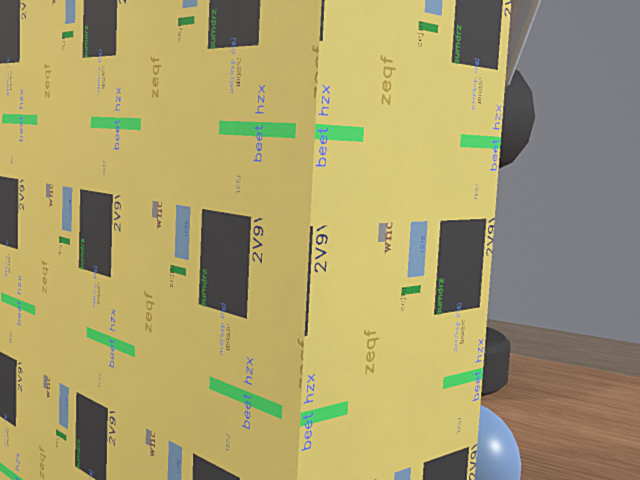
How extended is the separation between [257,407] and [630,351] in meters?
4.643

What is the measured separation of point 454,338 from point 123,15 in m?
0.103

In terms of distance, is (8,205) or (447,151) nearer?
(447,151)

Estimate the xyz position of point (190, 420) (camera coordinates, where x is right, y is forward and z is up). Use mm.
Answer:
(-27, 177, -38)

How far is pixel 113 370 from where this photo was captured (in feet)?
0.654

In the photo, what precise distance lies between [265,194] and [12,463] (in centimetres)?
14.0

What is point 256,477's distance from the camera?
161mm

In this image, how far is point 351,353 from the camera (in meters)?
0.158

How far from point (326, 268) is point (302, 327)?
0.45 inches

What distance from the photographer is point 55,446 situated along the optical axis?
0.223 m

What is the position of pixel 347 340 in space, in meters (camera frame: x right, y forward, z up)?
(0.005, 0.157, -0.019)

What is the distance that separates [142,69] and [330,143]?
58 mm

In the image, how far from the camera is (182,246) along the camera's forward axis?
0.176 m

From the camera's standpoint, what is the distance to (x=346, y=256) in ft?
0.506

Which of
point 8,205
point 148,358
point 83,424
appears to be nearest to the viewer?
point 148,358

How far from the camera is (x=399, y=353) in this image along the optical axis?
16.8 cm

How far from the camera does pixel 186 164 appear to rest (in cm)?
17.4

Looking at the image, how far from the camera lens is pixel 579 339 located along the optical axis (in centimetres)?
468.4

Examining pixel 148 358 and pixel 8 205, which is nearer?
pixel 148 358

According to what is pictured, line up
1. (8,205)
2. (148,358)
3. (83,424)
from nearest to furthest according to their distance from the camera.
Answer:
(148,358) → (83,424) → (8,205)

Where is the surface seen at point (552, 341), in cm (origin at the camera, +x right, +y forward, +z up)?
(127.2, 460.0, -55.5)

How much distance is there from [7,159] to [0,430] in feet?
0.264
